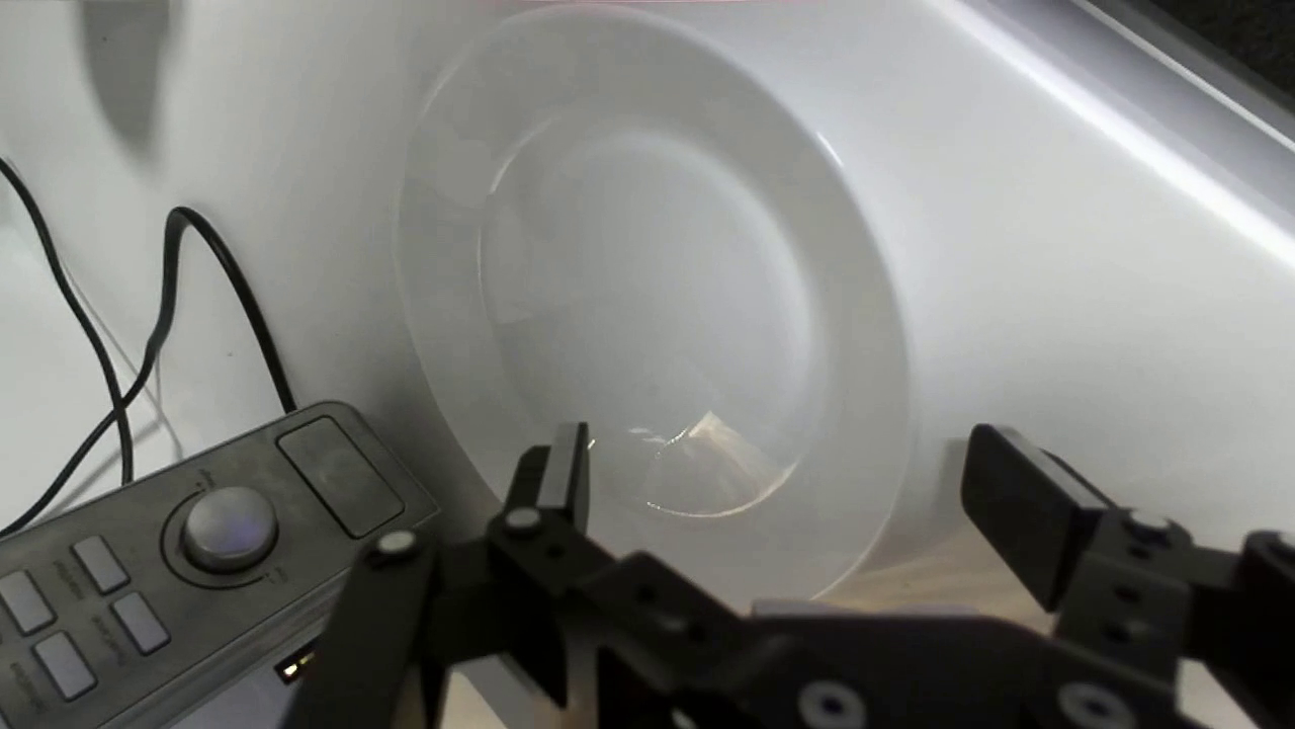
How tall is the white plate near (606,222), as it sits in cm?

1.6 centimetres.

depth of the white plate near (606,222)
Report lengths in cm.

21.5 centimetres.

